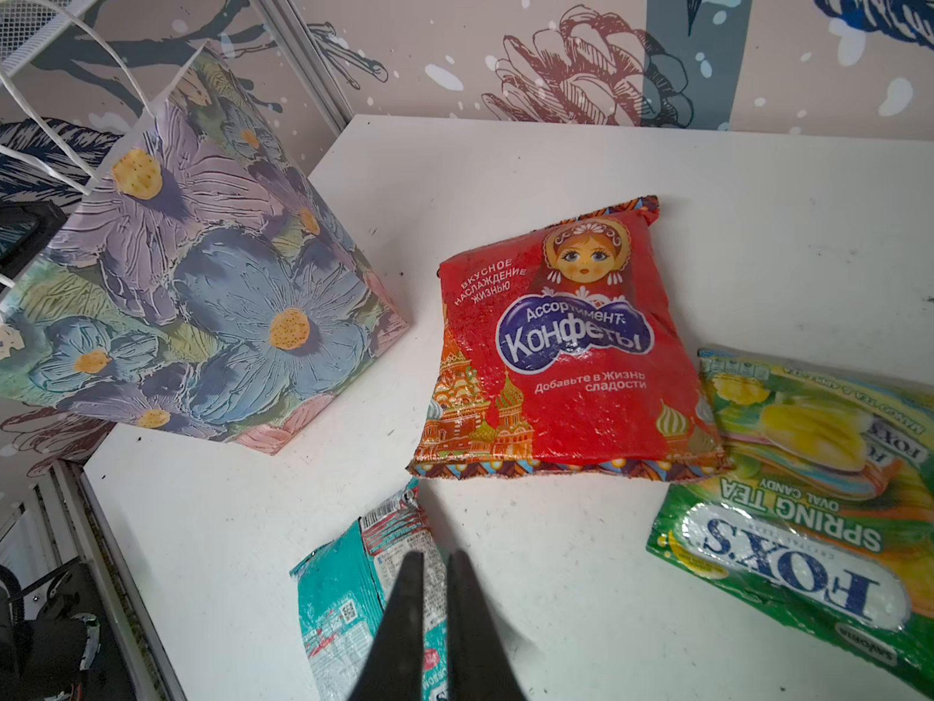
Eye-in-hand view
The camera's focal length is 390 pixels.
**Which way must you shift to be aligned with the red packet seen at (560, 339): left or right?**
Right

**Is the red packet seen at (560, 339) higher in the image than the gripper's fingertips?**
Yes

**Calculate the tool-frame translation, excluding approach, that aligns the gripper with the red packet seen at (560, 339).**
Right 96 mm and down 44 mm

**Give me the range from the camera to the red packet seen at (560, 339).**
About 304 mm

